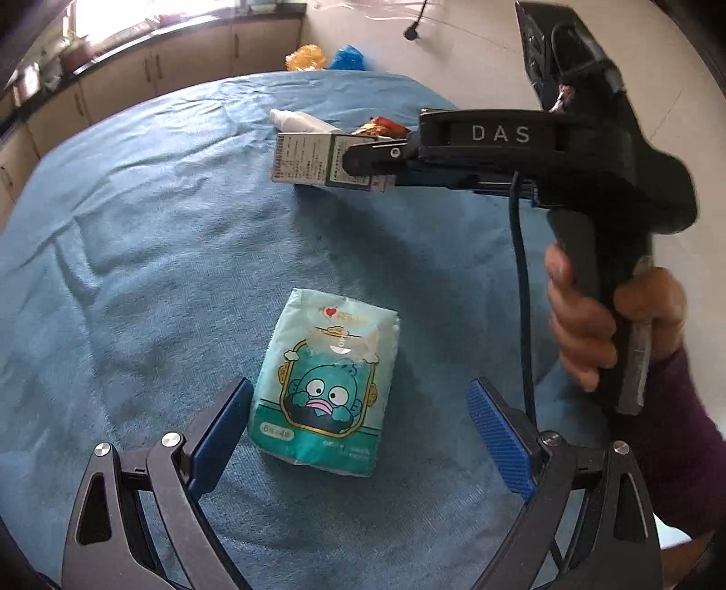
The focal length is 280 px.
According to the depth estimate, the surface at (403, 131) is 218 millimetres from the camera.
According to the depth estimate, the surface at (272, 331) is 135 millimetres from the camera.
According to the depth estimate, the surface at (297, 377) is 100 millimetres from the camera.
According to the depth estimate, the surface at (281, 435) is 92 millimetres from the camera.
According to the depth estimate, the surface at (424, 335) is 151 millimetres from the camera.
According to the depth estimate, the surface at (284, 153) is 156 millimetres from the camera.
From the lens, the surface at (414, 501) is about 106 millimetres away.
